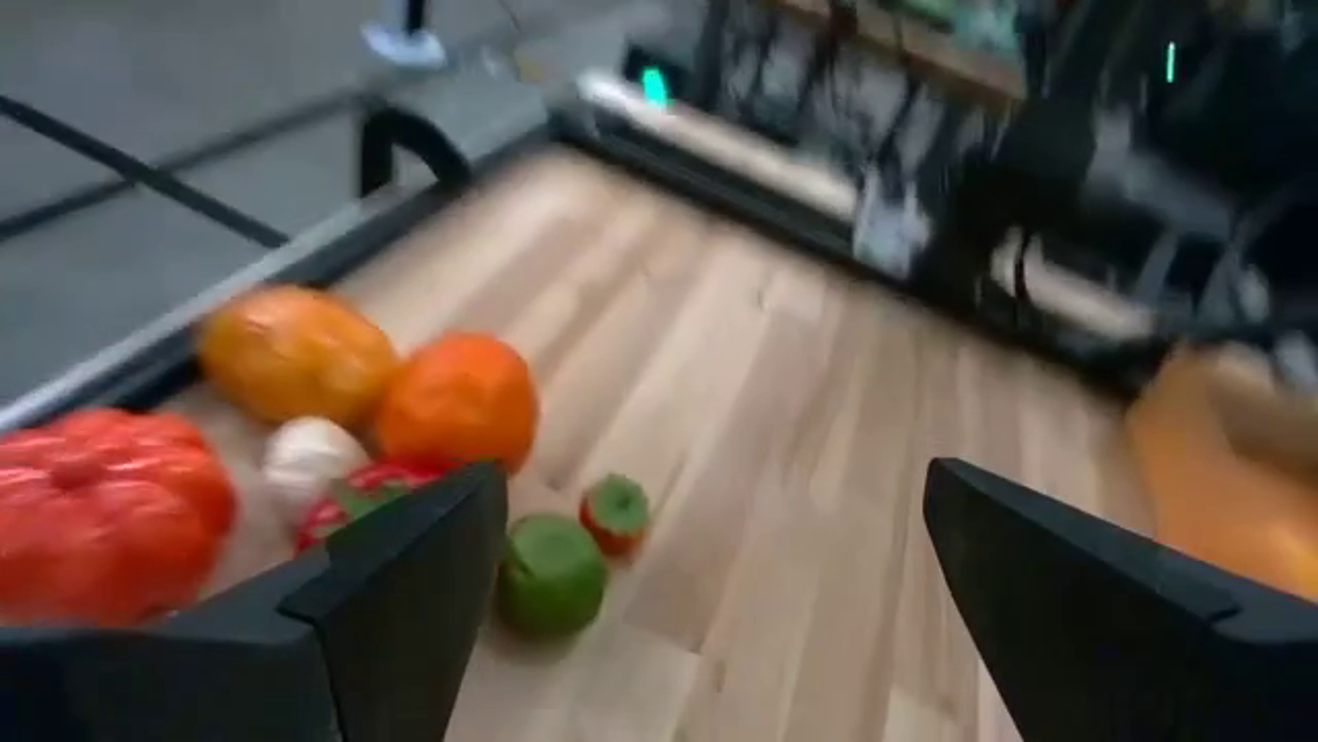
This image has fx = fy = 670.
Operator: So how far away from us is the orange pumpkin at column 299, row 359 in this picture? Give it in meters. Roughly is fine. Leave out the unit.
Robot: 0.29
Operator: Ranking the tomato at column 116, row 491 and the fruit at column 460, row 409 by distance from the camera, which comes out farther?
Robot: fruit
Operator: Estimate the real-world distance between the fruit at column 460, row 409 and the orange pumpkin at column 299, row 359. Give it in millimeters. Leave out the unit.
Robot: 75
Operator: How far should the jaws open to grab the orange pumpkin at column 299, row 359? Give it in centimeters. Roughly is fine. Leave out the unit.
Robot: 8
